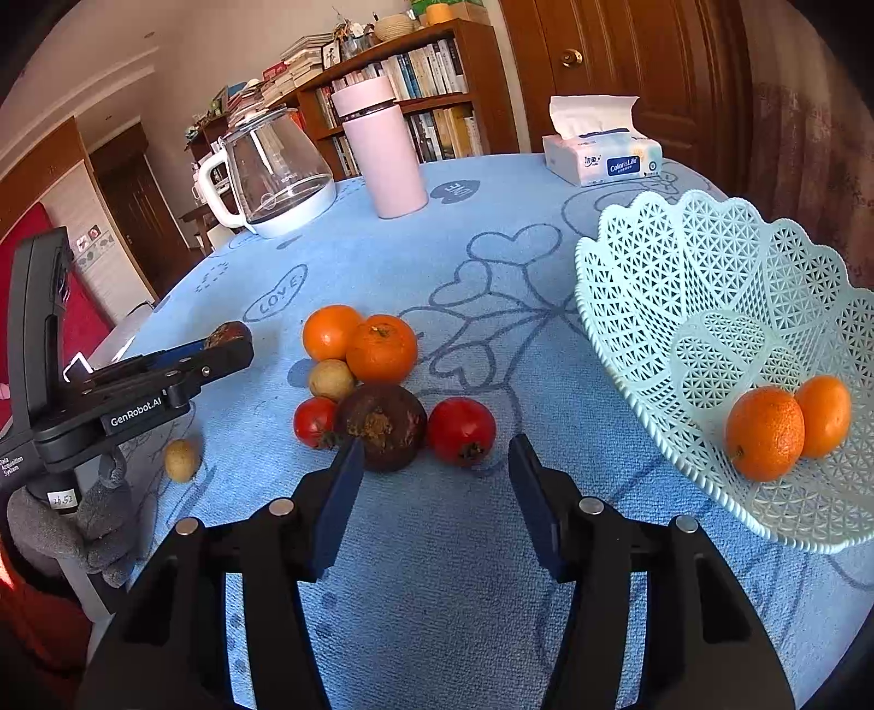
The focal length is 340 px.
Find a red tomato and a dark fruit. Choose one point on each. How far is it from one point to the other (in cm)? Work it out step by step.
Red tomato: pixel (462, 427), depth ≈ 13.0 cm
Dark fruit: pixel (383, 415), depth ≈ 14.2 cm
Gap in the image plane ≈ 3.3 cm
Depth gap = 14.2 − 13.0 = 1.2 cm
Total distance = √(gap in the image plane² + depth gap²) = √(3.3² + 1.2²) = 3.5 cm
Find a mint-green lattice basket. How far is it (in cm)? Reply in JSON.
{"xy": [702, 301], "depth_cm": 16.0}
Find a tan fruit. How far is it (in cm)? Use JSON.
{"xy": [180, 454], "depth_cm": 16.1}
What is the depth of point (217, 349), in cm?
16.0
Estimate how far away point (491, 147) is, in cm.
91.8
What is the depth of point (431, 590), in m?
0.106
